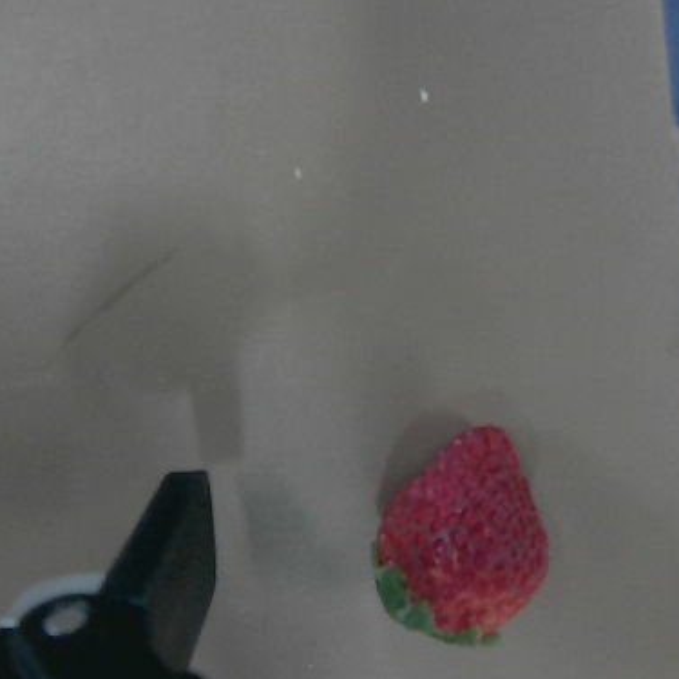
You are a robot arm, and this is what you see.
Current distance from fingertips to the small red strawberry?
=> 0.4 in
